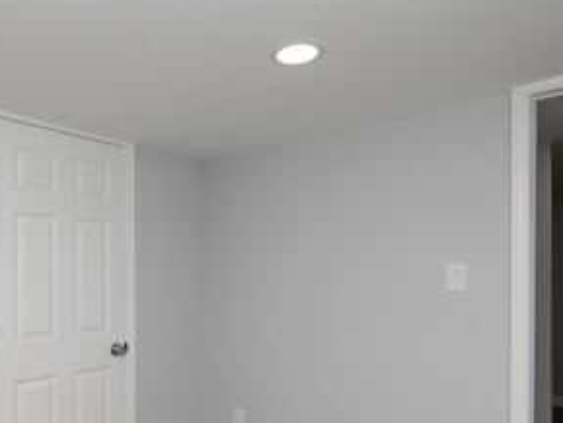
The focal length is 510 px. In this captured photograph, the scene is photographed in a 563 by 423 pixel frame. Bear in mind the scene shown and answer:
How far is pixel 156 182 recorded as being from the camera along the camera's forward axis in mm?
3226

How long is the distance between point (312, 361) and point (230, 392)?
2.22ft

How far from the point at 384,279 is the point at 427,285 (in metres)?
0.22

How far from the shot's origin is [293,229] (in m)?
3.19

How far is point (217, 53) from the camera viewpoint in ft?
6.43

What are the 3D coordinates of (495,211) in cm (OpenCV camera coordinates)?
(94, 3, 260)

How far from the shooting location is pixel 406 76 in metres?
2.35

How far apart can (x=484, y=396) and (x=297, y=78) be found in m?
1.69

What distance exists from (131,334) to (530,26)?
2366 millimetres

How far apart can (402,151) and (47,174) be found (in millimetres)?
1868

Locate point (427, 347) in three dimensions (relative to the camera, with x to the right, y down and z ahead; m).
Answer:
(0.71, 0.71, 2.70)

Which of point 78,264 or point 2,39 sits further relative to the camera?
point 78,264

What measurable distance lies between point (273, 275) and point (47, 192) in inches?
57.6

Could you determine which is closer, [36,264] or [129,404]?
[36,264]

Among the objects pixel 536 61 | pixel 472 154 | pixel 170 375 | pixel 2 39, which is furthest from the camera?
pixel 170 375

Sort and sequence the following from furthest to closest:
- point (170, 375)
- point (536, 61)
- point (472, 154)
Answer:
1. point (170, 375)
2. point (472, 154)
3. point (536, 61)

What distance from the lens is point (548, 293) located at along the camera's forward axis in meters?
3.37

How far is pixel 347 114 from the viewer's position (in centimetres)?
279

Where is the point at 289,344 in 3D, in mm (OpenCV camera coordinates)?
(31, 829, 3128)

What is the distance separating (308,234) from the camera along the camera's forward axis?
10.3ft

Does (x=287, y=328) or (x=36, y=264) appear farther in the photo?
(x=287, y=328)

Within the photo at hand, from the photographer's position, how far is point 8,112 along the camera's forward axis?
7.78ft

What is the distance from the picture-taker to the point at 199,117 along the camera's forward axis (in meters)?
2.67
